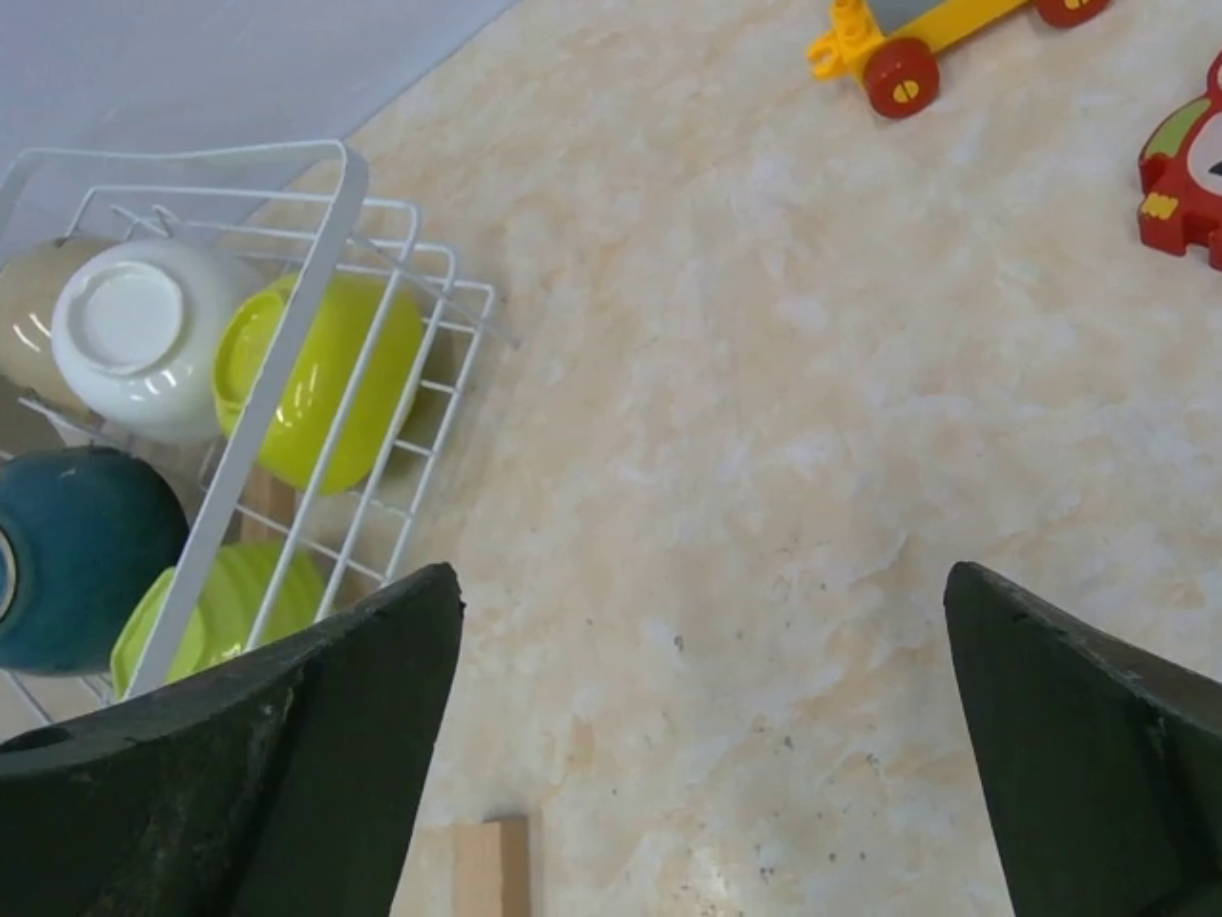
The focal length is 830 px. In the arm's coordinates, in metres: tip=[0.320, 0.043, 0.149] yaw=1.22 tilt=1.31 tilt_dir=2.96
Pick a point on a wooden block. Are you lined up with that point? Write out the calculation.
Wooden block: pixel (489, 845)
Spot straight below the gripper: (938, 672)
Error right in the picture ≈ -0.172 m
Error up in the picture ≈ -0.053 m
Picture right, in the arm's axes = (cos(yaw), sin(yaw)) = (cos(1.22), sin(1.22)) = (0.344, 0.939)
Picture up, in the arm's axes = (-sin(yaw), cos(yaw)) = (-0.939, 0.344)
Move = error right × picture right + error up × picture up = -0.172 × (0.344, 0.939) + (-0.053) × (-0.939, 0.344) = (-0.009, -0.180) m
Target = tip + move = (0.320, 0.043) + (-0.009, -0.180) = (0.311, -0.137) m
Length of the move = √((-0.009)² + (-0.180)²) = 0.180 m
Lined up (within 0.02 m)? 0.180 ≥ 0.02, so no
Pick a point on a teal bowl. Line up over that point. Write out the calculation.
Teal bowl: pixel (46, 549)
Spot straight below the gripper: (938, 672)
Error right in the picture ≈ -0.388 m
Error up in the picture ≈ 0.070 m
Picture right, in the arm's axes = (cos(yaw), sin(yaw)) = (cos(1.22), sin(1.22)) = (0.344, 0.939)
Picture up, in the arm's axes = (-sin(yaw), cos(yaw)) = (-0.939, 0.344)
Move = error right × picture right + error up × picture up = -0.388 × (0.344, 0.939) + 0.070 × (-0.939, 0.344) = (-0.199, -0.340) m
Target = tip + move = (0.320, 0.043) + (-0.199, -0.340) = (0.121, -0.297) m
Length of the move = √((-0.199)² + (-0.340)²) = 0.394 m
Lined up before the move (within 0.02 m)? 0.394 ≥ 0.02, so no
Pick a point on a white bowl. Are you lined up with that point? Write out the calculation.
White bowl: pixel (147, 304)
Spot straight below the gripper: (938, 672)
Error right in the picture ≈ -0.350 m
Error up in the picture ≈ 0.190 m
Picture right, in the arm's axes = (cos(yaw), sin(yaw)) = (cos(1.22), sin(1.22)) = (0.344, 0.939)
Picture up, in the arm's axes = (-sin(yaw), cos(yaw)) = (-0.939, 0.344)
Move = error right × picture right + error up × picture up = -0.350 × (0.344, 0.939) + 0.190 × (-0.939, 0.344) = (-0.299, -0.263) m
Target = tip + move = (0.320, 0.043) + (-0.299, -0.263) = (0.021, -0.220) m
Length of the move = √((-0.299)² + (-0.263)²) = 0.398 m
Lined up (within 0.02 m)? 0.398 ≥ 0.02, so no
